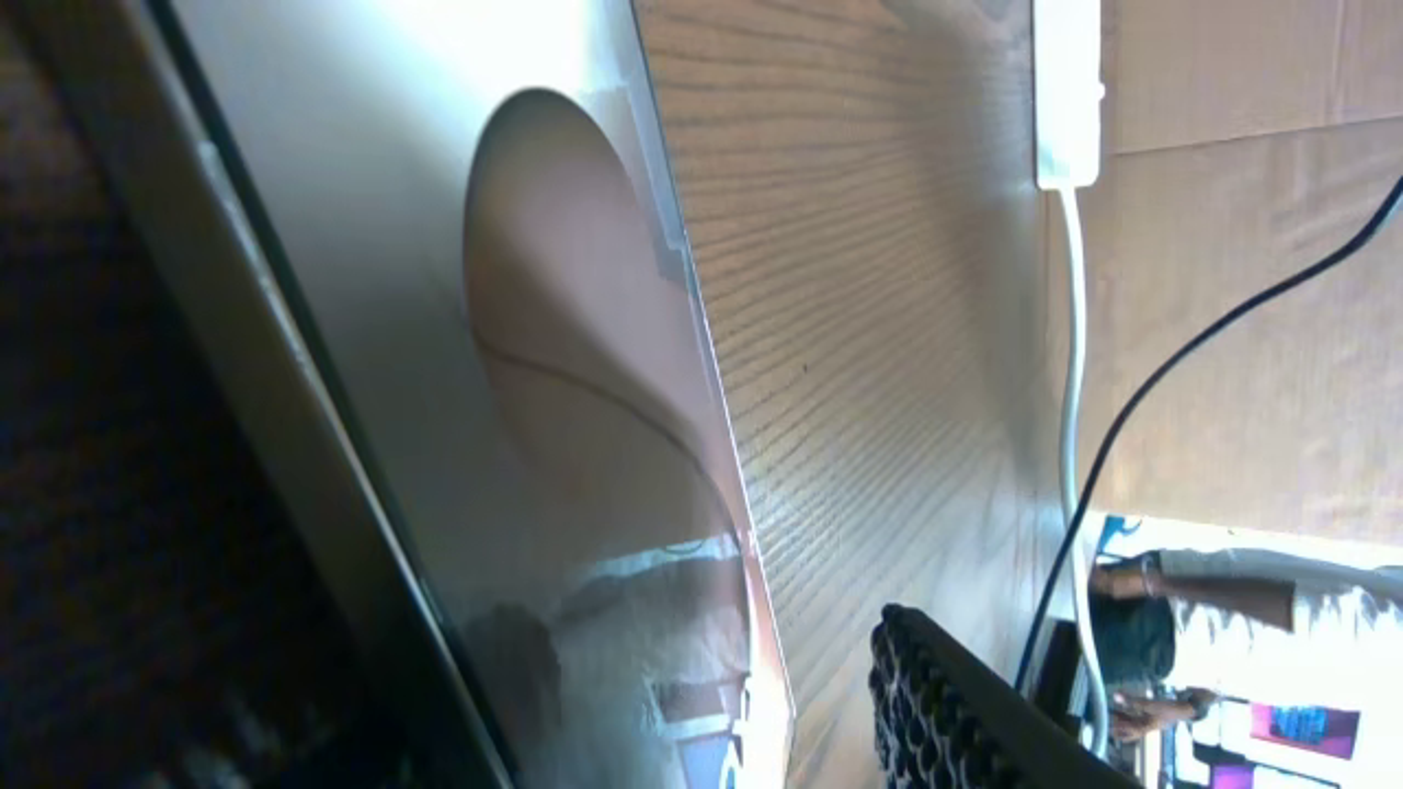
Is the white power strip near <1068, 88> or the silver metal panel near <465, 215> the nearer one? silver metal panel
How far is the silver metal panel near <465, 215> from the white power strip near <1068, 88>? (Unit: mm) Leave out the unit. 390
